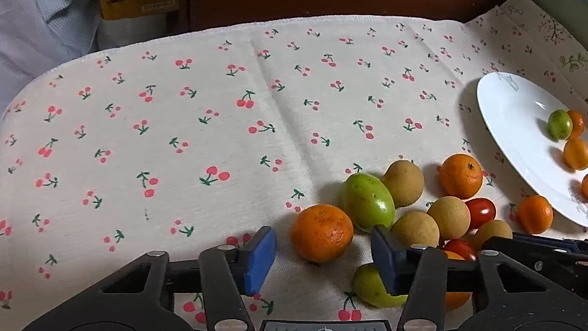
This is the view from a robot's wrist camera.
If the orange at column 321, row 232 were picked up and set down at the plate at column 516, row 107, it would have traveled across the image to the right.
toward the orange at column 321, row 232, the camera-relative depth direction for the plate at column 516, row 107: closer
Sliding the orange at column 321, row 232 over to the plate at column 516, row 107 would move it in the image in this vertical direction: up.
